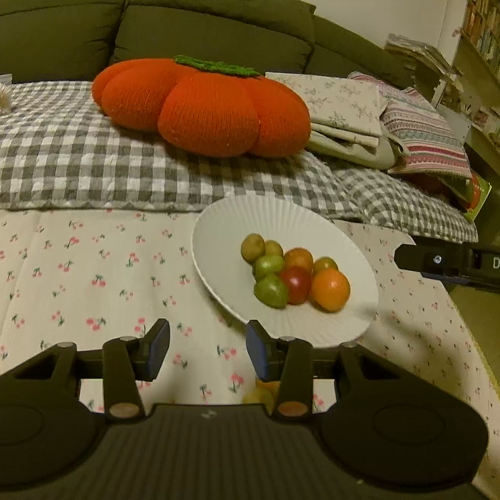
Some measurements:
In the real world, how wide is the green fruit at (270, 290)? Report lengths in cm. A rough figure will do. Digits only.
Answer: 3
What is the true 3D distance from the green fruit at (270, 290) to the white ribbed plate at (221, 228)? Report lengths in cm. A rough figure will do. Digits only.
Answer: 10
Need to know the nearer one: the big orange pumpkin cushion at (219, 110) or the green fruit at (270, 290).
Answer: green fruit
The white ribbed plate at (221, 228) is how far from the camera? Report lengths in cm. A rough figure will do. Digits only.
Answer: 32
